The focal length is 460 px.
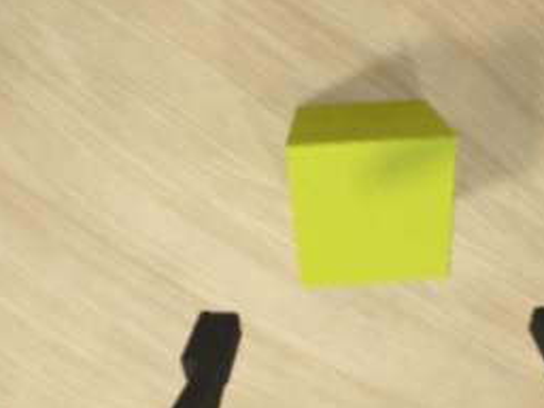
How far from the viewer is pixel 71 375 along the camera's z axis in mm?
253

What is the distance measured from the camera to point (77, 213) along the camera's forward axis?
0.202 m

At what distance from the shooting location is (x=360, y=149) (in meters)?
0.125

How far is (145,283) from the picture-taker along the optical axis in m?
0.214

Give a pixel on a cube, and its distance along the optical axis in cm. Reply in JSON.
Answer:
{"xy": [372, 192], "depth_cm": 13.0}

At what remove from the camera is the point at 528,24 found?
0.477ft

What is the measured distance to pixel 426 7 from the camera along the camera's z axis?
149mm

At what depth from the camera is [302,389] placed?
23.5 cm

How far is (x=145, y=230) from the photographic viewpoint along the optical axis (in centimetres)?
20.2
